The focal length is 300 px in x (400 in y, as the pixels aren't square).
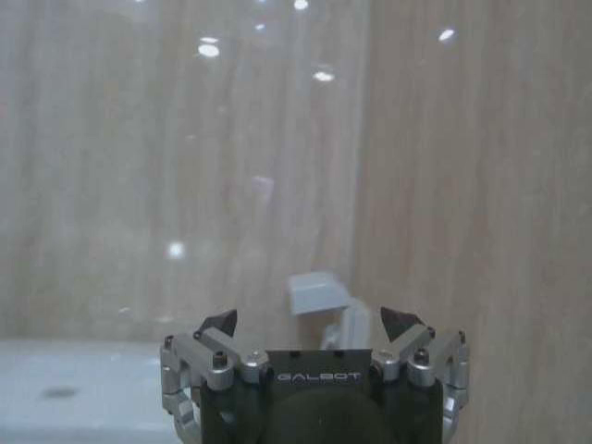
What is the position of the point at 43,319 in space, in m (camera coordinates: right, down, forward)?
(-0.523, 0.142, 0.599)

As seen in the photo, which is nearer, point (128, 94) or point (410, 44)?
point (410, 44)

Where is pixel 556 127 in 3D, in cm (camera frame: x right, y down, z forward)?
(19.7, -5.7, 22.8)

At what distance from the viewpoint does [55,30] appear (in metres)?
0.60

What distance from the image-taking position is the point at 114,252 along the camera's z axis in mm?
603

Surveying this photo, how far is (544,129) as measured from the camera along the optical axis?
237mm

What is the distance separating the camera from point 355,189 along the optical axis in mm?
656

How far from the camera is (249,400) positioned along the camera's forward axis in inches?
4.31

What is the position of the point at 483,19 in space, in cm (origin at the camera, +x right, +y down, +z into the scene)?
(19.8, -16.8, 32.0)

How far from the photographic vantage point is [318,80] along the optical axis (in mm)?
663

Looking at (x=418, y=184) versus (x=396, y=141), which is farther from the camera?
(x=396, y=141)

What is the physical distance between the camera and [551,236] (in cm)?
22.2

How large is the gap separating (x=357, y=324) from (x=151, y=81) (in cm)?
55.3

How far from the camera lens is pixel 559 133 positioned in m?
0.23

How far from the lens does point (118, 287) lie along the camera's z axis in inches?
23.90

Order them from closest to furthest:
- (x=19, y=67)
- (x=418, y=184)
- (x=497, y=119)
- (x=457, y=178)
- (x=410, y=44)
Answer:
(x=497, y=119) → (x=457, y=178) → (x=418, y=184) → (x=410, y=44) → (x=19, y=67)

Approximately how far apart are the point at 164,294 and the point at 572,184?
636 mm

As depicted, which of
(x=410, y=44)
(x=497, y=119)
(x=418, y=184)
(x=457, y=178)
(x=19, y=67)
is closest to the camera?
(x=497, y=119)

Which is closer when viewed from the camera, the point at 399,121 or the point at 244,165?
the point at 399,121

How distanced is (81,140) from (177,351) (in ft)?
2.04

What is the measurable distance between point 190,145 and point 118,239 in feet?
0.67

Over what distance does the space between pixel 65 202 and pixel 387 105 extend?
64.4cm

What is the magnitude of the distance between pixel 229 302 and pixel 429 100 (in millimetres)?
464
